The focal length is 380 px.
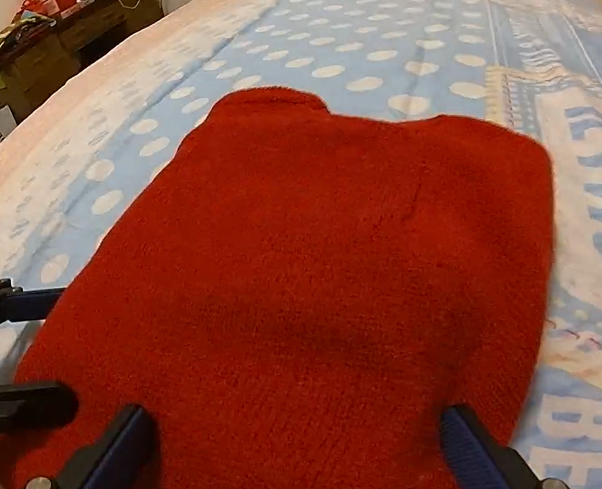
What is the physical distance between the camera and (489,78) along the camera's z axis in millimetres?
296

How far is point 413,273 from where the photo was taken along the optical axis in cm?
13.1

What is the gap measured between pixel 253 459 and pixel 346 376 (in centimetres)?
3.9

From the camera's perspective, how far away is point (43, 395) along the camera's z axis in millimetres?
114

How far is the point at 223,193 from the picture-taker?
18.4 cm

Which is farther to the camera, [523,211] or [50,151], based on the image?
[50,151]

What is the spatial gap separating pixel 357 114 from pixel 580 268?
189 millimetres

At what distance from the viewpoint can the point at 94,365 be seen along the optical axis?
13.1cm

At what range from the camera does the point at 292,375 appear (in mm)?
116

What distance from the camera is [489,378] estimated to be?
0.109 meters

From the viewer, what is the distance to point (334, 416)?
10.5 cm

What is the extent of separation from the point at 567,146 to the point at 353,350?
9.06 inches

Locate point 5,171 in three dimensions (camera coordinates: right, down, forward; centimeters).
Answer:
(-45.9, -13.7, 46.2)

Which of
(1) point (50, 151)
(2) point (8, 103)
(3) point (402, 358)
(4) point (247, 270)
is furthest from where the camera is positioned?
(2) point (8, 103)

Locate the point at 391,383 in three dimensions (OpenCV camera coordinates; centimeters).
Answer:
(2.8, 4.2, 11.0)

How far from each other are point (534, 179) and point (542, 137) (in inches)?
3.82

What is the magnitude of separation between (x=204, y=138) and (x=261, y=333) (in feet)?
0.466

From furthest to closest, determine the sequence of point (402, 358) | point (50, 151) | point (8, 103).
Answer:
point (8, 103)
point (50, 151)
point (402, 358)

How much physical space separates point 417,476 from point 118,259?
0.157 meters

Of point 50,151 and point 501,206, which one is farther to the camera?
point 50,151

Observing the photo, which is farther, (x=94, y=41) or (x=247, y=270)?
(x=94, y=41)

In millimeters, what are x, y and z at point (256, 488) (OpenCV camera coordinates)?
(-13, 69, 93)

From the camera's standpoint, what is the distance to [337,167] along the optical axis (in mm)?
180
